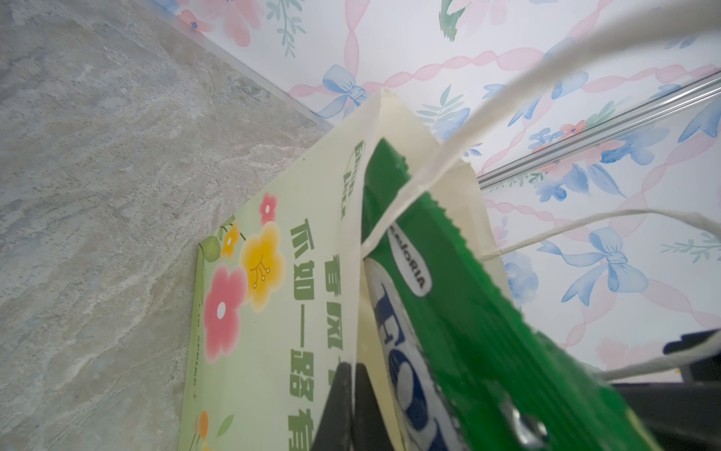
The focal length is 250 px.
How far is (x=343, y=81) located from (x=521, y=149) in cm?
52.9

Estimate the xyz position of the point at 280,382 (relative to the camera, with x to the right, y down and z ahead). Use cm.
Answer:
(-3.7, 7.1, 12.6)

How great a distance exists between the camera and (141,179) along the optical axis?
10.39 inches

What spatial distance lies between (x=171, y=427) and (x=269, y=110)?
406mm

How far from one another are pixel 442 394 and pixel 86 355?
282mm

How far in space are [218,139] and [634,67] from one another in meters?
0.77

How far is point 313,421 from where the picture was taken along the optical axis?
10.4 centimetres

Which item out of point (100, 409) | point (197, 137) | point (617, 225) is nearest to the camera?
point (100, 409)

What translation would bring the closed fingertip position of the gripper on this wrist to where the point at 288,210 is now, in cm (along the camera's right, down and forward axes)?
(-4.0, -6.3, 6.0)

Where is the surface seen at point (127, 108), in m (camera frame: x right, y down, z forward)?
(-0.247, -0.125, 0.273)

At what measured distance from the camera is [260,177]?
373 mm

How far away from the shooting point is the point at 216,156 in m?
0.33

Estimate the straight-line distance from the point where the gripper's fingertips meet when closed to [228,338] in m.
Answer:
0.13

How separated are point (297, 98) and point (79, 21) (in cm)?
29.5

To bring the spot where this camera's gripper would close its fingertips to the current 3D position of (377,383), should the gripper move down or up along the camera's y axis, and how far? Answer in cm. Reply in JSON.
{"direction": "down", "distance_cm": 5.0}

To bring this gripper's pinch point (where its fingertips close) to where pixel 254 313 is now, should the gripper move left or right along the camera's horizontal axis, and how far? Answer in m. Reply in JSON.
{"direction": "left", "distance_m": 0.064}

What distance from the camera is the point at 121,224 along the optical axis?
0.24 metres

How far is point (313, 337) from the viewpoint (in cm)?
11.3

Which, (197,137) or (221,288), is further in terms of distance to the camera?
(197,137)

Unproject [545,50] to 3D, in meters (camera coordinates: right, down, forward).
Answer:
(0.347, -0.308, 0.456)

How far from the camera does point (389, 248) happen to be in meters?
0.09

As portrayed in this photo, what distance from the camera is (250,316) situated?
0.537ft

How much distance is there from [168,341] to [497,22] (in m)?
0.61

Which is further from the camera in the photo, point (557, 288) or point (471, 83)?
point (557, 288)

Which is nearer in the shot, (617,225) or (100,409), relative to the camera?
(100,409)

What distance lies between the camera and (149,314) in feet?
0.78

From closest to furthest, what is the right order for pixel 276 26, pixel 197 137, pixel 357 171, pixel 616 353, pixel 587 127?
pixel 357 171 < pixel 197 137 < pixel 276 26 < pixel 616 353 < pixel 587 127
